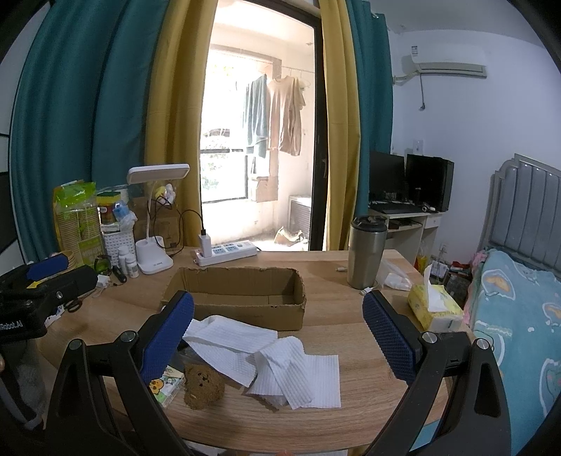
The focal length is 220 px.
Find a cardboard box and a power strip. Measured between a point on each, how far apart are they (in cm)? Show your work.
Cardboard box: pixel (258, 296), depth ≈ 46.2 cm
Power strip: pixel (223, 252), depth ≈ 63.3 cm
Offset across the image ≈ 14.5 cm
Depth offset = 63.3 - 46.2 = 17.1 cm
Distance = √(offset across the image² + depth offset²) = √(14.5² + 17.1²) = 22.4 cm
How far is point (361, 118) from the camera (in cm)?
106.3
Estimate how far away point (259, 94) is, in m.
1.549
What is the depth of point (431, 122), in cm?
153.7
